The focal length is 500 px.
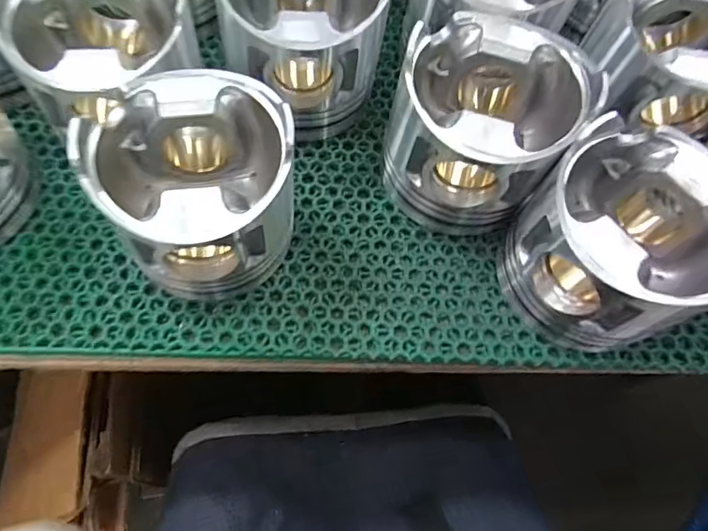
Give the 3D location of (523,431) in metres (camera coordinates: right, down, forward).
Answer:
(0.384, 0.385, 1.153)

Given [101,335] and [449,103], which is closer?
[101,335]

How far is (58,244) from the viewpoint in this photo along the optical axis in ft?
1.073

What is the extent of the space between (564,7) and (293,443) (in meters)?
0.403

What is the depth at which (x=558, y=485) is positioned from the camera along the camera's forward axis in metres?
1.075

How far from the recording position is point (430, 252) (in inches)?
14.15

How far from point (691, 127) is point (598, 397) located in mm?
890

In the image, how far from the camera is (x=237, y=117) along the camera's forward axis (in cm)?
29.8

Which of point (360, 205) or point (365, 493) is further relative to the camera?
point (365, 493)

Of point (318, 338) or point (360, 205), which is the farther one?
point (360, 205)

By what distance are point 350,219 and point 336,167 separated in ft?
0.147

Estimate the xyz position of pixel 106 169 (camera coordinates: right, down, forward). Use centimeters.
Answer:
(-14.5, -5.5, 28.5)

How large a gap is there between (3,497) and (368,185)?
2.824 feet

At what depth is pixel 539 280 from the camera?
311mm

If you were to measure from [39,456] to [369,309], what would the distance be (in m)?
0.764

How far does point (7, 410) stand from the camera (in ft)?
2.745

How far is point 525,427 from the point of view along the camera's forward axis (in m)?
1.155

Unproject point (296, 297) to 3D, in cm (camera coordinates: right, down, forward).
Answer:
(-3.9, 2.3, 33.2)

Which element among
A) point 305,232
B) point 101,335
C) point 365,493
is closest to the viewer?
point 101,335

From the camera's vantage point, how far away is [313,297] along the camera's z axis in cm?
33.4

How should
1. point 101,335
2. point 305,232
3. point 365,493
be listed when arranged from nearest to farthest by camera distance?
point 101,335 < point 305,232 < point 365,493

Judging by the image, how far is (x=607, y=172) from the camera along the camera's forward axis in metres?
0.326

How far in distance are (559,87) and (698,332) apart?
0.189m
